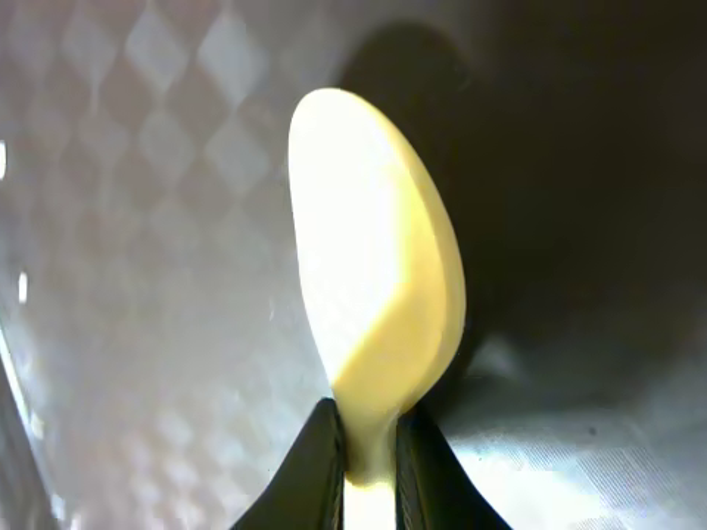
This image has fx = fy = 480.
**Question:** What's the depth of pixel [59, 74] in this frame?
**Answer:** ~0.101 m

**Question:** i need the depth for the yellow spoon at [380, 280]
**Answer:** ~0.082 m

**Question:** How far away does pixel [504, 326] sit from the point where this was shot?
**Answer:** ~0.081 m

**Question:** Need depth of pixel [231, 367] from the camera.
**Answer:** ~0.114 m

